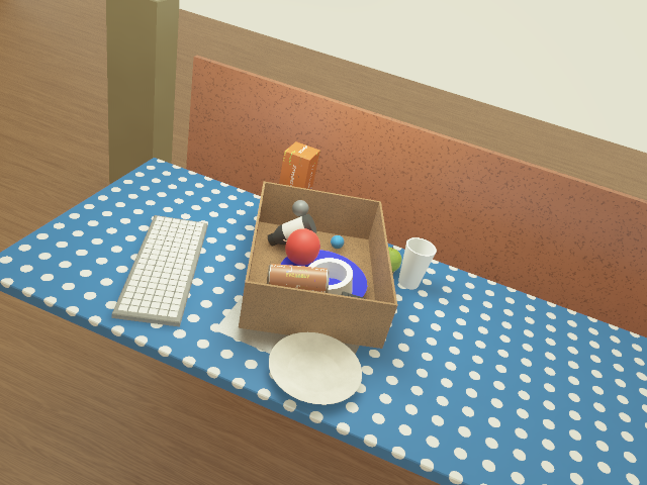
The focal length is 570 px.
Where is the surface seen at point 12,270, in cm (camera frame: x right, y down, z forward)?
(-63.2, 5.7, 115.6)

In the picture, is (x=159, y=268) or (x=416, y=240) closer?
(x=159, y=268)

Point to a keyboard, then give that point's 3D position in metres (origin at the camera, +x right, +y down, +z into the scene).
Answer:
(162, 273), at (-0.345, 0.066, 1.216)

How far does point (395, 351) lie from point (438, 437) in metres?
0.210

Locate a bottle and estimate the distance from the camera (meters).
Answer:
(290, 228), 1.351 meters

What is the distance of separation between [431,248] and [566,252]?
0.480m

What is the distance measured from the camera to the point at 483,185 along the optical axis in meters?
1.565

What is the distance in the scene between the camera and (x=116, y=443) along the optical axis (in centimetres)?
178.8

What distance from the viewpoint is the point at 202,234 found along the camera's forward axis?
1.358 m

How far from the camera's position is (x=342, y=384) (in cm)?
106.8

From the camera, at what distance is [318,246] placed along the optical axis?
1.296m

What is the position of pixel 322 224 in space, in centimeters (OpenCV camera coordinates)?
(-0.1, -4.6, 147.6)

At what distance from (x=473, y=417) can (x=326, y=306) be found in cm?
34.9

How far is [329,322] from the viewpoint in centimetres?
113.8

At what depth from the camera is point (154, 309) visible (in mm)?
1119

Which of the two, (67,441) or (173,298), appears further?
(67,441)

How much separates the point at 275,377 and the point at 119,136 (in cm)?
189.3

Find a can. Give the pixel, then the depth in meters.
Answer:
(298,277), 1.119 meters

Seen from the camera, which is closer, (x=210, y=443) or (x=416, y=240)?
(x=416, y=240)

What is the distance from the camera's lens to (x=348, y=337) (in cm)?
116.2

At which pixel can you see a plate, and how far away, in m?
(315, 368), 1.093 m
